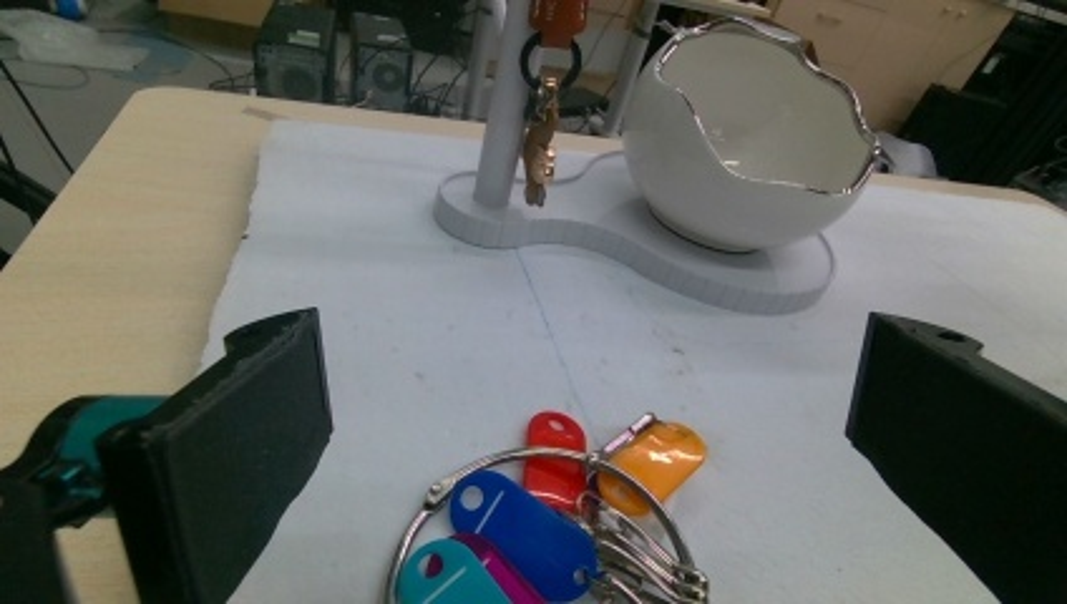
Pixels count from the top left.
The estimated width of the egg-shaped white bowl is 0.126 m.
The egg-shaped white bowl appears at a camera distance of 0.354 m.
The orange tag at x=660, y=459 lies at roughly 0.191 m from the camera.
